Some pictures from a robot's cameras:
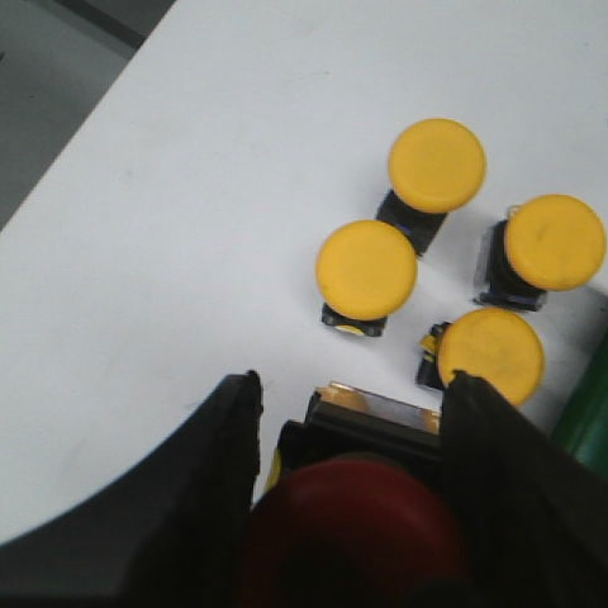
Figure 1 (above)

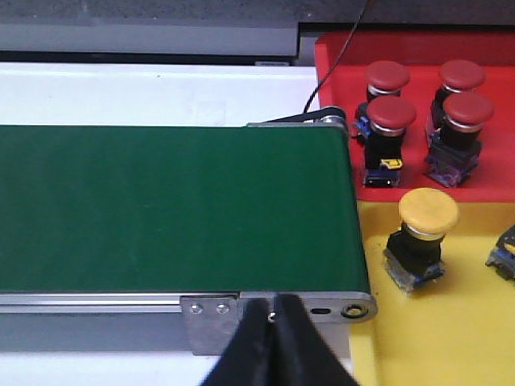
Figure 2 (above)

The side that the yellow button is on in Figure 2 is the right.
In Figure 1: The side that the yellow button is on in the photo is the right.
